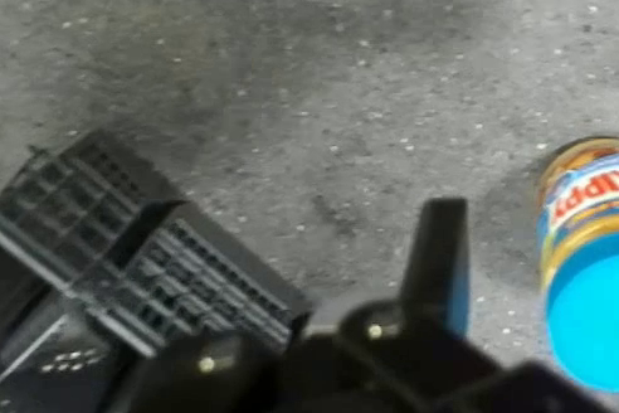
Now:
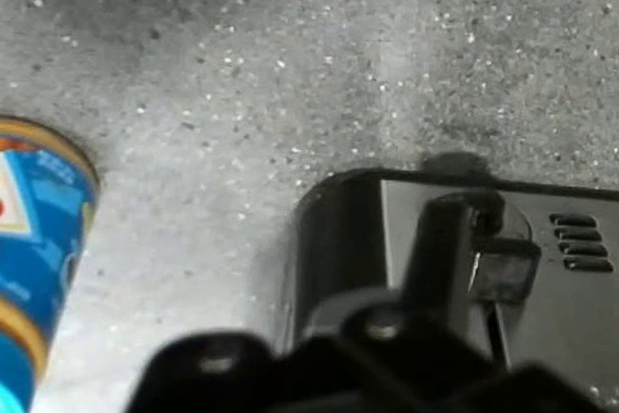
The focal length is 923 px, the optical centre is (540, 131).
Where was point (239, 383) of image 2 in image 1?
on the gripper
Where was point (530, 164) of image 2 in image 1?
out of view
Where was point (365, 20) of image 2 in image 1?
out of view
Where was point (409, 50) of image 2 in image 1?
out of view
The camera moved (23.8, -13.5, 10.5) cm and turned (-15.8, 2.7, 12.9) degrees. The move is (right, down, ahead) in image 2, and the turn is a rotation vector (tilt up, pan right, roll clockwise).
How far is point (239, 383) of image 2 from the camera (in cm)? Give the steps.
Same point in image 1: it moves with the camera, so can't triangulate
Estimated depth ≈ 10.3 cm
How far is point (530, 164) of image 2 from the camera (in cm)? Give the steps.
Same point in image 1: out of view, so can't triangulate
Estimated depth ≈ 46.4 cm
